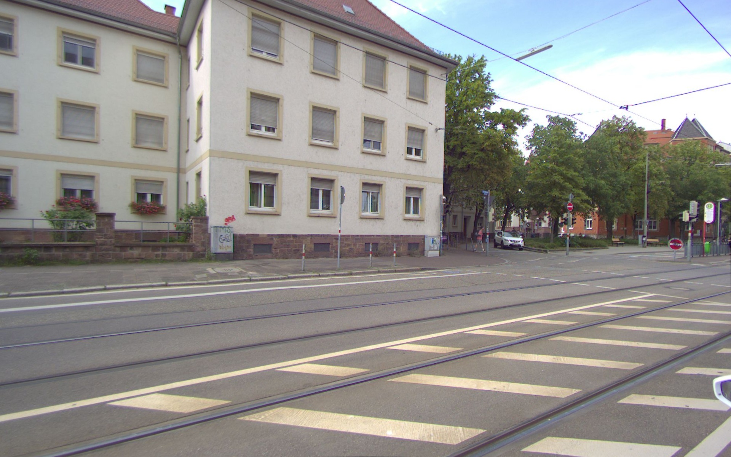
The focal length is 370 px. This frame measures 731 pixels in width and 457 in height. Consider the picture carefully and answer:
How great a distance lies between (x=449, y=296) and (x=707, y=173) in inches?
2223

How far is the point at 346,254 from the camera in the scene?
56.2 feet

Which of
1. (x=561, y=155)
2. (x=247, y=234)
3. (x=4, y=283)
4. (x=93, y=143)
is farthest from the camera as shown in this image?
(x=561, y=155)

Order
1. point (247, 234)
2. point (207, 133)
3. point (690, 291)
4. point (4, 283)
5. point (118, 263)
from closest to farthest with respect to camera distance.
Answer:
point (4, 283)
point (690, 291)
point (118, 263)
point (207, 133)
point (247, 234)

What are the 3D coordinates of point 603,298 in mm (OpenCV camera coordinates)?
(5190, 1414, 8269)

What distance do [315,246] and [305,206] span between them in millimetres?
1796

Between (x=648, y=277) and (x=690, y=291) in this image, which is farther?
(x=648, y=277)

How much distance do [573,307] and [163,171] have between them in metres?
18.5

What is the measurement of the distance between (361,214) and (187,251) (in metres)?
7.75

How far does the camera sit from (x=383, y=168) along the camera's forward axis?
1863 cm

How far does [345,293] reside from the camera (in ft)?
26.6

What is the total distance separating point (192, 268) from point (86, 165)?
9965 mm

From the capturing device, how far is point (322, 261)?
47.1ft

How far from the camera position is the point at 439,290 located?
8974 millimetres

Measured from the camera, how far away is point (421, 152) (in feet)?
65.8

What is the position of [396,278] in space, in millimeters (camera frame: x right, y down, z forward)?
(796, 1308, 10664)

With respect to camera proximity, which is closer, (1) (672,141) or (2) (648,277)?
(2) (648,277)

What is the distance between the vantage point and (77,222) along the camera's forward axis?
46.5 ft

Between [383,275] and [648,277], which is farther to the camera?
[648,277]

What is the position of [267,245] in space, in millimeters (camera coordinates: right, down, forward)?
(-4193, 564, 15534)

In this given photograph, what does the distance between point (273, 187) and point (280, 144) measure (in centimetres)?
173

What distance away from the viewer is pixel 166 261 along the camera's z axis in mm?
12538

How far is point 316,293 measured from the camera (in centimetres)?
808
